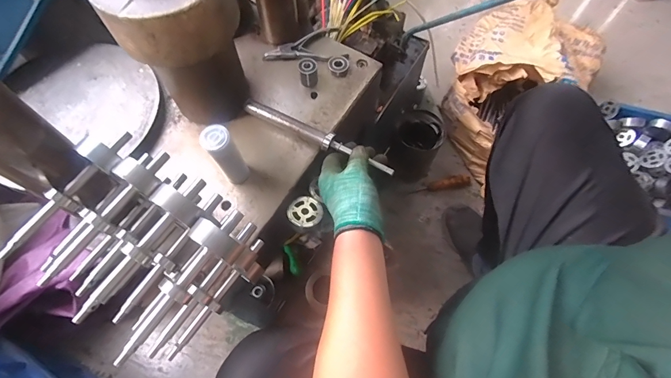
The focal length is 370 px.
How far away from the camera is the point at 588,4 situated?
133.8 cm

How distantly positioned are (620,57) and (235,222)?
1706mm

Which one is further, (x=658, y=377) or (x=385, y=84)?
(x=385, y=84)

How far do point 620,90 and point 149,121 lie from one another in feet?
4.46

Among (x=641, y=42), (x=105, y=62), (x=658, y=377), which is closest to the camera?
(x=658, y=377)

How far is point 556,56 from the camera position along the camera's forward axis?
35.79 inches

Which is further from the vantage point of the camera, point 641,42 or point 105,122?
point 641,42

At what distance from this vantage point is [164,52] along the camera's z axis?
0.40 m

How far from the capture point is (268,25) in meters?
0.61

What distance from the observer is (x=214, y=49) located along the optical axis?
0.44 m

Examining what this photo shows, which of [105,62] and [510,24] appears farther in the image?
[510,24]

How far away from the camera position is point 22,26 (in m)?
0.55

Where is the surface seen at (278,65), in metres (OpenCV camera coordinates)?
(-0.095, -0.206, 0.619)

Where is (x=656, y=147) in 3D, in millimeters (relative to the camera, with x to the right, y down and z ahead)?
(759, -97, 871)

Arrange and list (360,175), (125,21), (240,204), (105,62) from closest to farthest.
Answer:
(125,21), (360,175), (240,204), (105,62)

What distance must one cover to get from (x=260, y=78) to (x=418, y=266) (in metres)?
0.58

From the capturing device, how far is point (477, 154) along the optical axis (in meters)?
0.97

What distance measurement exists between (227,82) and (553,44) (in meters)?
0.84

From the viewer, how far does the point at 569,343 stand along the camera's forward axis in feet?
0.96

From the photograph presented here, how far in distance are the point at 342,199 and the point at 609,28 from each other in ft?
4.91

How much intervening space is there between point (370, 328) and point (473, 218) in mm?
623

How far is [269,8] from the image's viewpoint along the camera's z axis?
0.58 m

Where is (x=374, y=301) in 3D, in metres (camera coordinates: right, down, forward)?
(0.042, 0.120, 0.394)
